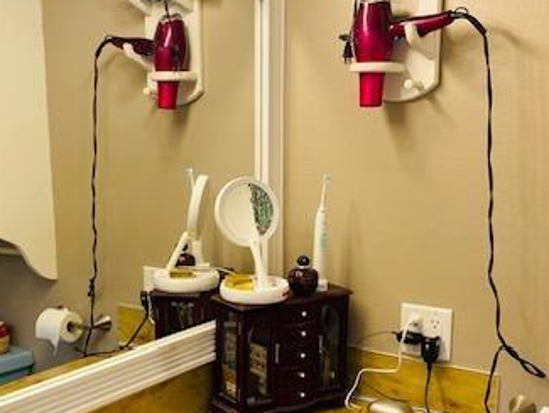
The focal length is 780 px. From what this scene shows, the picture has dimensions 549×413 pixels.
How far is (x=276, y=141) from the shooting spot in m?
1.81

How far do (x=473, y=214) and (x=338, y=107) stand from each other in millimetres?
378

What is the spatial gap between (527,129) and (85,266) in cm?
88

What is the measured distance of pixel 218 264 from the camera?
67.9 inches

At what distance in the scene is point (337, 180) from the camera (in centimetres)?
178

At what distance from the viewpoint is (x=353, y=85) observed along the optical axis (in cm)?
174

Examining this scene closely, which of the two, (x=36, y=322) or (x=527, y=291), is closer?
(x=36, y=322)

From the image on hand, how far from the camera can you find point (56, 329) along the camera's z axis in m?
1.36

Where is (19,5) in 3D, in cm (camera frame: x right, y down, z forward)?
(-42, -33, 129)

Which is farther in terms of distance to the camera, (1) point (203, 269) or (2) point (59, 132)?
(1) point (203, 269)

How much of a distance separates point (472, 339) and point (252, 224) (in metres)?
0.52

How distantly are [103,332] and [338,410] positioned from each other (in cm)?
58

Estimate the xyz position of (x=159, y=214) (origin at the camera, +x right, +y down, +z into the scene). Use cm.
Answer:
(-24, 2, 162)

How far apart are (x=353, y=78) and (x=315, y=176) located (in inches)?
9.2

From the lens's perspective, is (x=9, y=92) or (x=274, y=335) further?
(x=274, y=335)

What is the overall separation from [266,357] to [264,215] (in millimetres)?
314

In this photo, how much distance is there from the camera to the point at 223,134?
175 cm

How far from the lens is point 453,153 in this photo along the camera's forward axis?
163cm

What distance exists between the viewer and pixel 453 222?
164 cm

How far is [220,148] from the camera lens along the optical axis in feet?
5.74

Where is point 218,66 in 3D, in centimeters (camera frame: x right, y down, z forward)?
(-12, -30, 173)
